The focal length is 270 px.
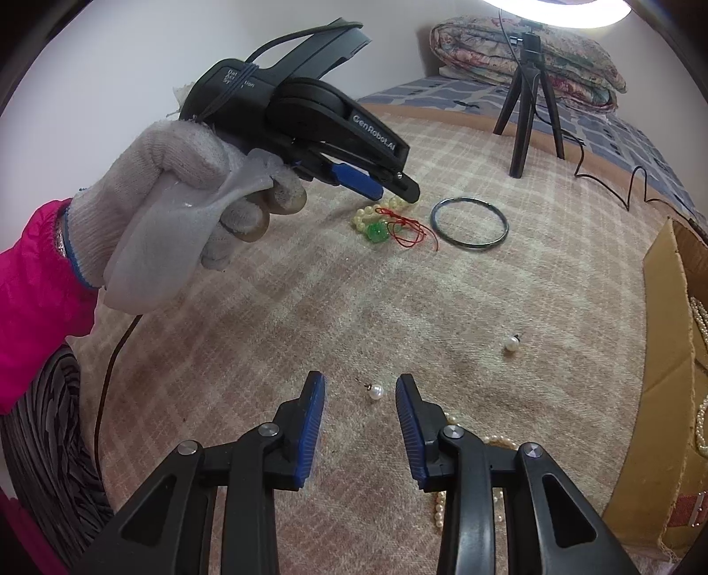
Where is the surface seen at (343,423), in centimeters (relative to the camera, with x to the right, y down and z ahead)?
(-0.7, 6.4, 14.1)

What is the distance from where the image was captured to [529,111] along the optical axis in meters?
0.21

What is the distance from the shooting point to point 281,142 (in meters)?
0.12

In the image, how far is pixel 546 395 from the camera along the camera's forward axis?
0.12 metres

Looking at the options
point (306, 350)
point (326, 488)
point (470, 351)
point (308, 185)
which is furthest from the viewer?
point (308, 185)

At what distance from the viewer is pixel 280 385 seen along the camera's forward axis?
161mm

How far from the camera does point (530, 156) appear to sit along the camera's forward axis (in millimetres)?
273

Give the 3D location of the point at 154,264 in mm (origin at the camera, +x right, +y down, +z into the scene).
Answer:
(-101, -22, 108)

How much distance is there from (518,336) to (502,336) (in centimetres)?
1.1

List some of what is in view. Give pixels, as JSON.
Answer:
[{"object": "lamp", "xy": [558, 9]}, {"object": "folded floral quilt", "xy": [569, 56]}]

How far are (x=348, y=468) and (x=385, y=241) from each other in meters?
0.17

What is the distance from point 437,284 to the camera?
18.2 cm

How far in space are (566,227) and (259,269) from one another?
0.29 m

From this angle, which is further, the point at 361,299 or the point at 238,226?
the point at 361,299

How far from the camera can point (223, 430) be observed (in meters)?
0.15

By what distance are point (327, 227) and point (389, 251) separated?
6.5 cm

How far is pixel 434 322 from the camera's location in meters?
0.17
